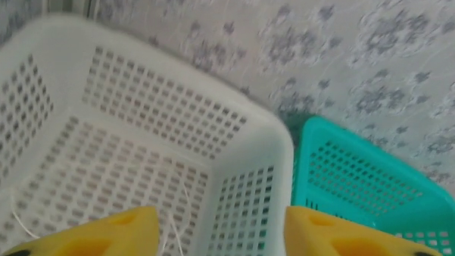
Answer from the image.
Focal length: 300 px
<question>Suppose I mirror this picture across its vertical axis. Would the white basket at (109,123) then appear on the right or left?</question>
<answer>right</answer>
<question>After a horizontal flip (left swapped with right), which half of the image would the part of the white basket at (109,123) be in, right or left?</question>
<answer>right</answer>
